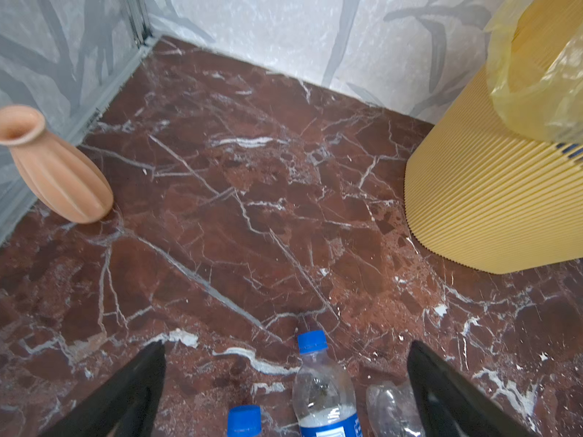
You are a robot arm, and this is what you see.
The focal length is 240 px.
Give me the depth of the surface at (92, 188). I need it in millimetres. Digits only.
256

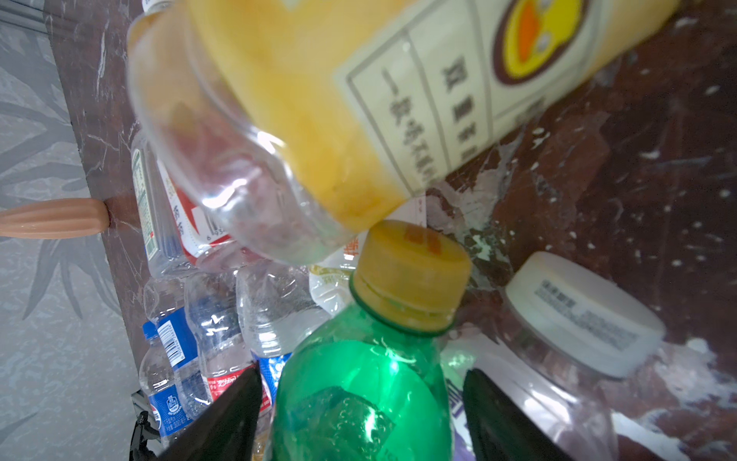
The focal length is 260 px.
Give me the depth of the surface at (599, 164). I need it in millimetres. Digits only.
98

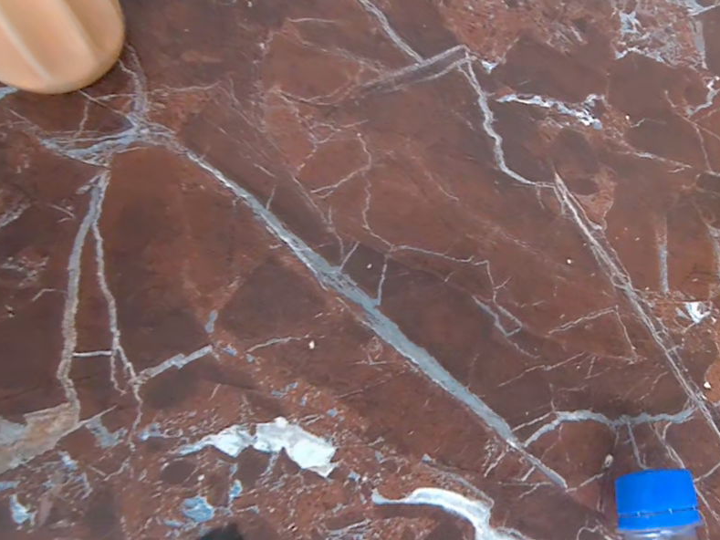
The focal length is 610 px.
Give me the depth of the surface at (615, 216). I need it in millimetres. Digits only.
280

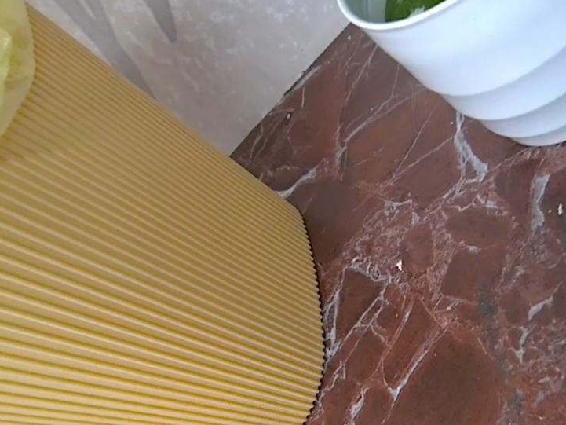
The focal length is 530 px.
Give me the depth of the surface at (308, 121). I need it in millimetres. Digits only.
467

